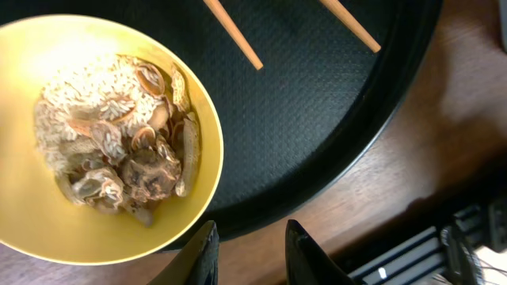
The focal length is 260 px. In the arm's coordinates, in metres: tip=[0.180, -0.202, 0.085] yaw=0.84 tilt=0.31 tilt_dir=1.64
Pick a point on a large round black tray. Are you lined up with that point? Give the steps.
Large round black tray: pixel (306, 109)
Where the gripper would land: (224, 159)
Error right in the picture ~ 0.063 m
Error up in the picture ~ 0.035 m
Picture right, in the arm's axes = (cos(yaw), sin(yaw)) = (cos(0.84), sin(0.84)) = (0.667, 0.745)
Picture up, in the arm's axes = (-sin(yaw), cos(yaw)) = (-0.745, 0.667)
Move = error right * picture right + error up * picture up = 0.063 * (0.667, 0.745) + 0.035 * (-0.745, 0.667) = (0.016, 0.070) m
Goal = tip + move = (0.180, -0.202) + (0.016, 0.070) = (0.196, -0.132) m
Distance to move = sqrt(0.016**2 + 0.070**2) = 0.072 m
Lined up (within 0.02 m)? 0.072 >= 0.02, so no
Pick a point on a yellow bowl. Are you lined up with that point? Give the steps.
Yellow bowl: pixel (57, 230)
Where the gripper would land: (224, 159)
Error right in the picture ~ -0.096 m
Error up in the picture ~ -0.026 m
Picture right, in the arm's axes = (cos(yaw), sin(yaw)) = (cos(0.84), sin(0.84)) = (0.667, 0.745)
Picture up, in the arm's axes = (-sin(yaw), cos(yaw)) = (-0.745, 0.667)
Move = error right * picture right + error up * picture up = -0.096 * (0.667, 0.745) + (-0.026) * (-0.745, 0.667) = (-0.045, -0.089) m
Goal = tip + move = (0.180, -0.202) + (-0.045, -0.089) = (0.135, -0.291) m
Distance to move = sqrt((-0.045)**2 + (-0.089)**2) = 0.100 m
Lined up (within 0.02 m)? 0.100 >= 0.02, so no
